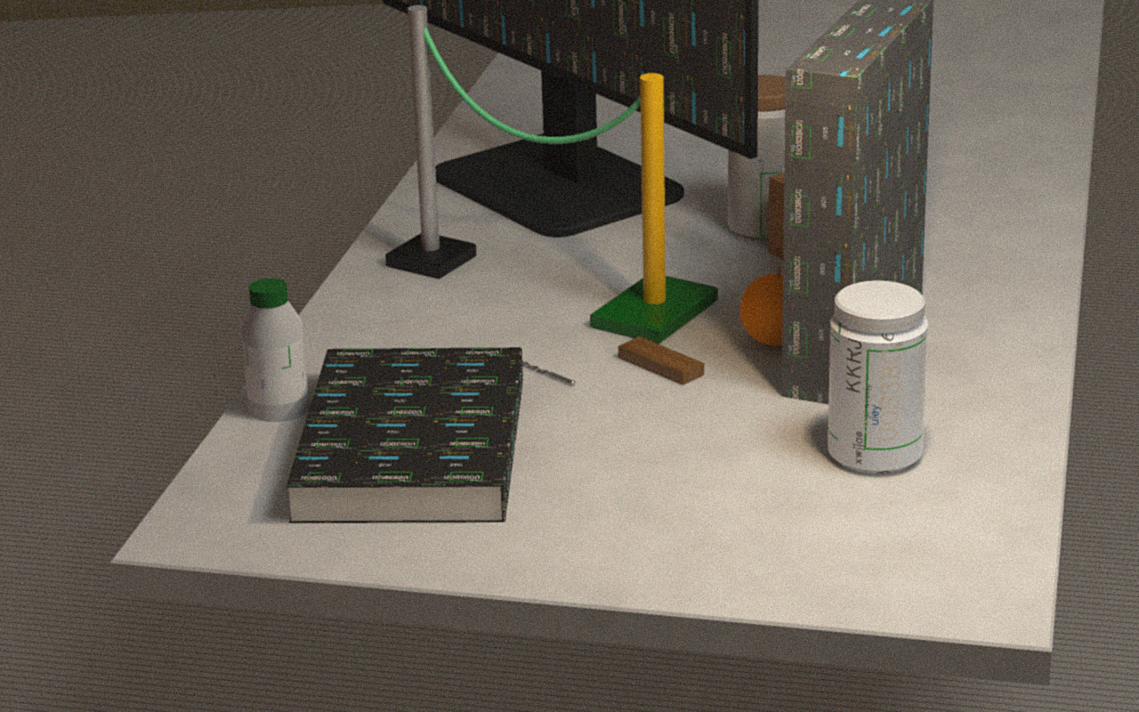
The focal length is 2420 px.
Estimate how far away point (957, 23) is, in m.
2.792
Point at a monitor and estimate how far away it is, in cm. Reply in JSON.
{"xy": [609, 67], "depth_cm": 223.2}
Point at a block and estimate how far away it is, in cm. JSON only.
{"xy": [661, 360], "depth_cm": 198.2}
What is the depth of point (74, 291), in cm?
367.7
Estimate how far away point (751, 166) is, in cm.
219.9
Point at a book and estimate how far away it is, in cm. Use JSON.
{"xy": [408, 437], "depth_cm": 183.5}
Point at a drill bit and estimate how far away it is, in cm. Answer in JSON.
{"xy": [550, 374], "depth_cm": 198.7}
